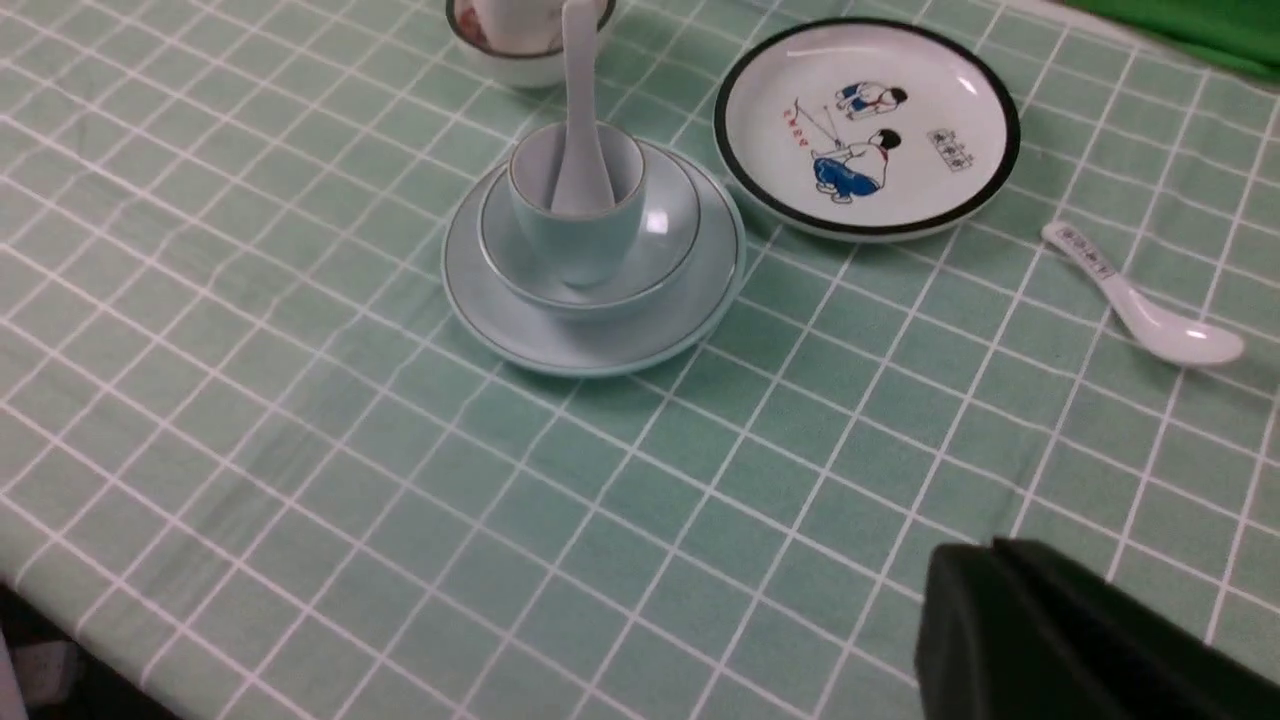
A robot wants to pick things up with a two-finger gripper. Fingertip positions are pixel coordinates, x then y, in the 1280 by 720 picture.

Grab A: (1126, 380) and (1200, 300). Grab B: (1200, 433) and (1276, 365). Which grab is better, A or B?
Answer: A

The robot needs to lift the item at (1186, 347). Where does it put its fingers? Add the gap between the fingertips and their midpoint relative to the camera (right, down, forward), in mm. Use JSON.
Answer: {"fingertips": [[1140, 369], [1201, 318]], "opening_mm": 53, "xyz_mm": [287, -19, 510]}

